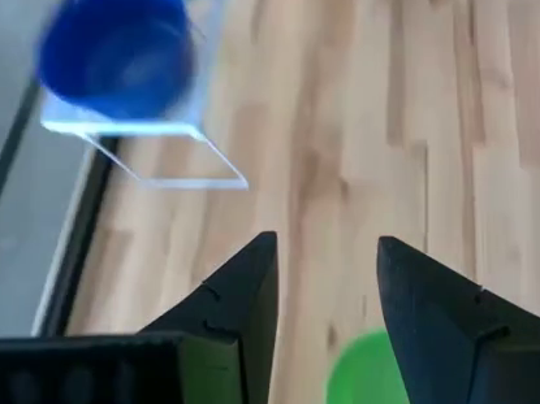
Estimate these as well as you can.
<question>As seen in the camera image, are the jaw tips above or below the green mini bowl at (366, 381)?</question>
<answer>Above.</answer>
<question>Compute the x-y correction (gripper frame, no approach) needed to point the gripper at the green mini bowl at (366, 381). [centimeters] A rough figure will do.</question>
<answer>5 cm right; 23 cm down.</answer>
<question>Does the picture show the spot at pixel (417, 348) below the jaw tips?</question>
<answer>Yes.</answer>
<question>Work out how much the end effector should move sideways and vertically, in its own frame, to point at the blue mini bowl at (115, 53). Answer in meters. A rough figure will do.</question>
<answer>0.16 m left; 0.03 m up.</answer>
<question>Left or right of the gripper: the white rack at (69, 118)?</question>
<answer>Left.</answer>
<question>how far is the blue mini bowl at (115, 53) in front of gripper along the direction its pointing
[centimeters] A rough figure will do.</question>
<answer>About 27 cm.</answer>
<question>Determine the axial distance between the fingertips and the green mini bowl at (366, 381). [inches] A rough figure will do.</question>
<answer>About 7 in.</answer>
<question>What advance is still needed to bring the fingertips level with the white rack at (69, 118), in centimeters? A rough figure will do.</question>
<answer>About 24 cm.</answer>
